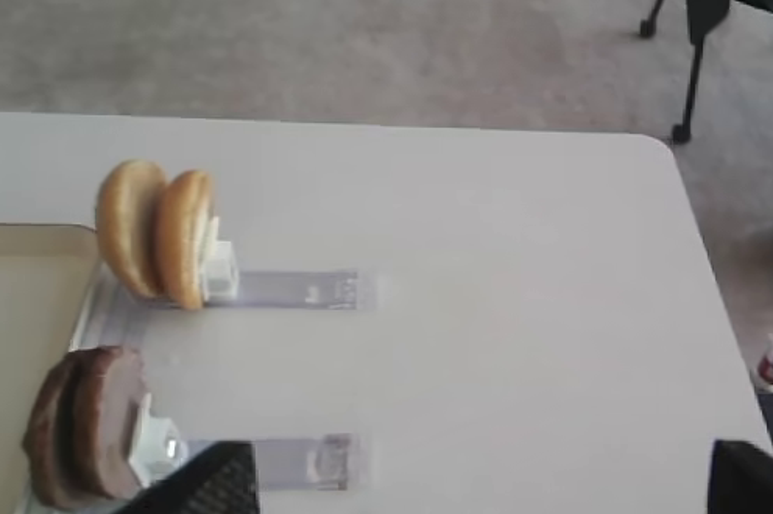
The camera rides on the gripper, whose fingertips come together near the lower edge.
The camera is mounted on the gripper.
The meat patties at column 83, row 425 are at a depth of 0.395 m.
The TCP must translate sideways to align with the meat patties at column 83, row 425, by 0.205 m to the left.
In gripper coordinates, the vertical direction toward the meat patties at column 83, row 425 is down.
